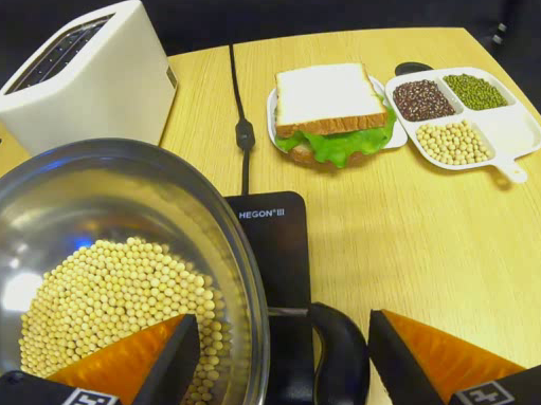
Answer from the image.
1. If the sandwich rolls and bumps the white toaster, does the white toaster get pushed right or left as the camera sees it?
left
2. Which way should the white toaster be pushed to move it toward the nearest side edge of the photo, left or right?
left
